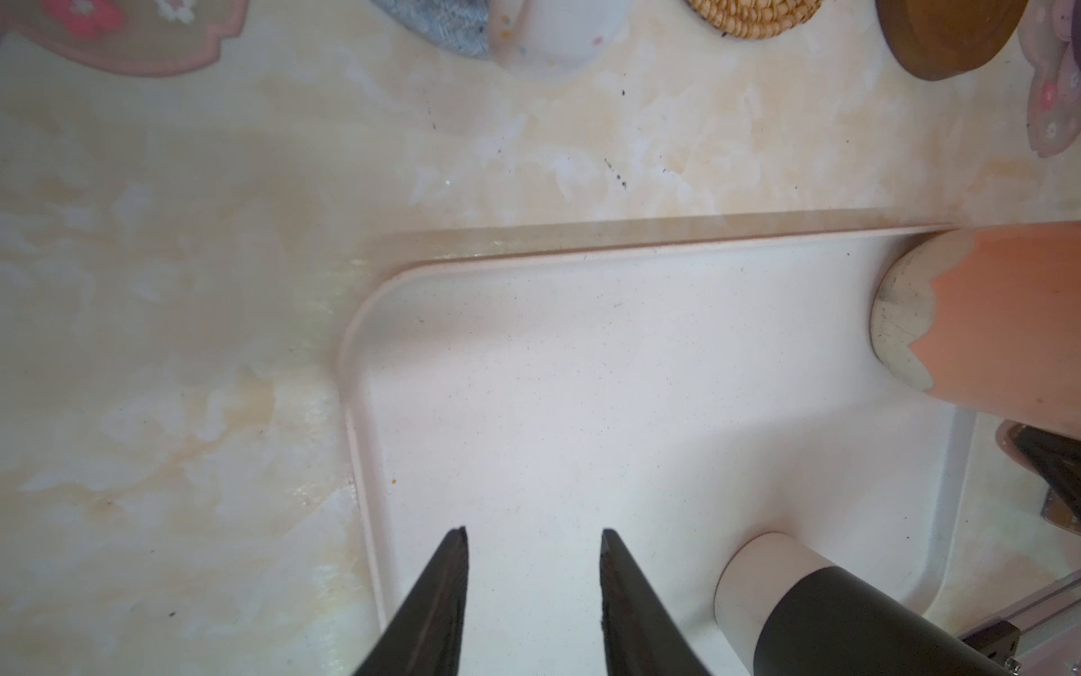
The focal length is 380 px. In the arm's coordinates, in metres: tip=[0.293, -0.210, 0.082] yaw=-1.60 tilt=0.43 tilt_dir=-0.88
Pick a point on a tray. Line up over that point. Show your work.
Tray: at (659, 392)
Where the gripper would land: (482, 432)
Gap right in the image ~ 0.086 m
Gap up in the image ~ 0.007 m
Image right, in the arm's axes = (cos(yaw), sin(yaw)) = (cos(-1.60), sin(-1.60)) = (-0.029, -1.000)
Image up, in the arm's axes = (-sin(yaw), cos(yaw)) = (1.000, -0.029)
Move = gap right * image right + gap up * image up = 0.086 * (-0.029, -1.000) + 0.007 * (1.000, -0.029) = (0.005, -0.086) m
Target = tip + move = (0.293, -0.210) + (0.005, -0.086) = (0.298, -0.296) m
Distance to move = sqrt(0.005**2 + (-0.086)**2) = 0.086 m
Lined up already (within 0.02 m)? 0.086 >= 0.02, so no
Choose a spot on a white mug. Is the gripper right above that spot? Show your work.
White mug: at (546, 36)
Where the gripper would land: (482, 432)
Gap right in the image ~ -0.002 m
Gap up in the image ~ 0.102 m
Image right, in the arm's axes = (cos(yaw), sin(yaw)) = (cos(-1.60), sin(-1.60)) = (-0.029, -1.000)
Image up, in the arm's axes = (-sin(yaw), cos(yaw)) = (1.000, -0.029)
Move = gap right * image right + gap up * image up = -0.002 * (-0.029, -1.000) + 0.102 * (1.000, -0.029) = (0.102, -0.001) m
Target = tip + move = (0.293, -0.210) + (0.102, -0.001) = (0.395, -0.211) m
Distance to move = sqrt(0.102**2 + (-0.001)**2) = 0.102 m
Lined up (within 0.02 m)? 0.102 >= 0.02, so no
